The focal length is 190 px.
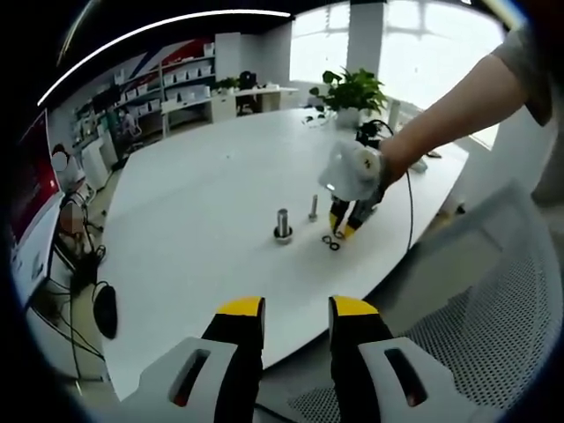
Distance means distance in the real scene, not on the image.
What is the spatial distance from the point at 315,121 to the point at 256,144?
19.53 inches

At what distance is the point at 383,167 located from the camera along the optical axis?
230 millimetres

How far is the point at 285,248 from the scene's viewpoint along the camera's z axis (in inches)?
13.38

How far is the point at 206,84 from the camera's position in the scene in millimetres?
3659

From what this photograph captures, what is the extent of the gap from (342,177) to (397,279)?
22.3 centimetres

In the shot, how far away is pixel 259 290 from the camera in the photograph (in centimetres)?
27.8

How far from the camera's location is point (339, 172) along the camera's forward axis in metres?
0.21

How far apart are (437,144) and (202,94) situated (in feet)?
11.10

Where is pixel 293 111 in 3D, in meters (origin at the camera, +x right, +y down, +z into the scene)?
(0.005, -0.746, 1.206)

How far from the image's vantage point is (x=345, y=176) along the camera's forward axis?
213 millimetres

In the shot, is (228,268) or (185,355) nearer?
(185,355)

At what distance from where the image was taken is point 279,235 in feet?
1.11

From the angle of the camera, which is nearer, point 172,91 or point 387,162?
point 387,162

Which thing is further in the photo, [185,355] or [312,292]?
[312,292]

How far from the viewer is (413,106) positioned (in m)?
1.88

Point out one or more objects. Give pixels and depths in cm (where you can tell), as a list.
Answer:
- thin stud [313,208]: 37.7 cm
- thick stud [282,225]: 32.3 cm
- potted plant [352,92]: 77.1 cm
- loose washers [330,241]: 35.5 cm
- white mesh chair [493,308]

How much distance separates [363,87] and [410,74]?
2138 millimetres

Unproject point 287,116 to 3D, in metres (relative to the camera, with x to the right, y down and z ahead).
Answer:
(-0.035, -0.621, 1.071)
